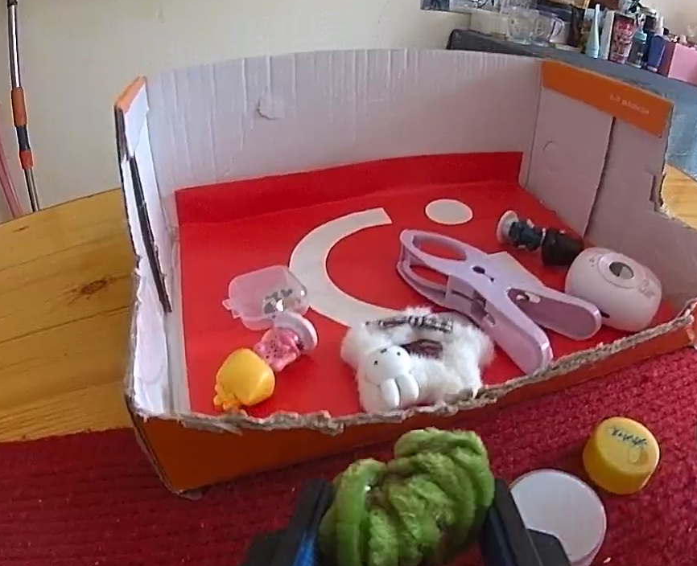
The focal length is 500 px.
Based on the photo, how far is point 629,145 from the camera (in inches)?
9.96

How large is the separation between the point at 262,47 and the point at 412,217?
3.271 feet

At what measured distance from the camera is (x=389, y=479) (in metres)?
0.10

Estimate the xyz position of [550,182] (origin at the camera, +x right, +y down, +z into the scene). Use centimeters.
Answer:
(14.3, -7.7, 33.2)

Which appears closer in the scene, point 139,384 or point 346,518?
point 346,518

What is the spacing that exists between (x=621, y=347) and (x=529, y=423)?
0.171ft

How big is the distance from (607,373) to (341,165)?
0.686ft

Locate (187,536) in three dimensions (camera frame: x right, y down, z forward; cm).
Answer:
(-5.6, 8.1, 14.2)

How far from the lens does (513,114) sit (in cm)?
33.2

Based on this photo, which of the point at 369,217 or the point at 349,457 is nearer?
the point at 349,457

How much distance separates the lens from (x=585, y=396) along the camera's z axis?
189 mm

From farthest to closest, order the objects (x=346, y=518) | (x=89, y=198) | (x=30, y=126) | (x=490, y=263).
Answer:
(x=30, y=126) > (x=89, y=198) > (x=490, y=263) > (x=346, y=518)

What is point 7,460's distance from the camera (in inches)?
6.49

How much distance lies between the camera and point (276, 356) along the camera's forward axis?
0.19 metres

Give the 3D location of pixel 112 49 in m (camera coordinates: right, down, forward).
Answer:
(-0.579, -0.586, 1.010)

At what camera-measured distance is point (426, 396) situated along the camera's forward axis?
0.551ft

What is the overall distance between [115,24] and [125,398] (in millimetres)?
1196

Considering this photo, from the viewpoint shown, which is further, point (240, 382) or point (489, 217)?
point (489, 217)

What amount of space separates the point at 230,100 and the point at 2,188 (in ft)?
3.74

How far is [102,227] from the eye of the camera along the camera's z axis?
0.34 meters

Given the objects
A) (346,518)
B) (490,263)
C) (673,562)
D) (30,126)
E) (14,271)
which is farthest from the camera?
(30,126)

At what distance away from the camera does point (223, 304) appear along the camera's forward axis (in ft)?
0.79

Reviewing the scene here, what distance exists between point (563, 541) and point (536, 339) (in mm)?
82
